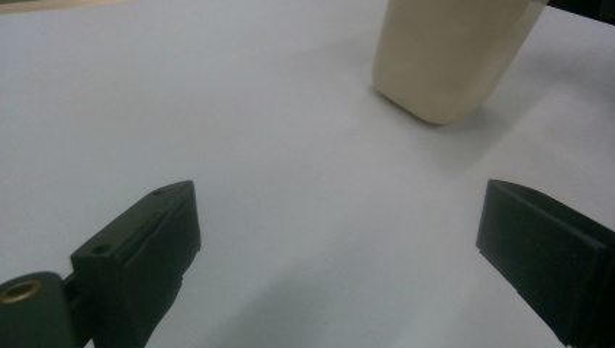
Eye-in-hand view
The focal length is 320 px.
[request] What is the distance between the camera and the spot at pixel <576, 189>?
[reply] 20.9 cm
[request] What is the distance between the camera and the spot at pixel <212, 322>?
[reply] 13.2 cm
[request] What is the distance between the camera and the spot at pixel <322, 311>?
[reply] 14.0 cm
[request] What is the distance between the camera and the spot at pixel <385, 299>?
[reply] 14.6 cm
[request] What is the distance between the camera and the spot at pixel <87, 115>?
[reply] 21.1 cm
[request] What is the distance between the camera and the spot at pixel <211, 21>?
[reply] 32.9 cm
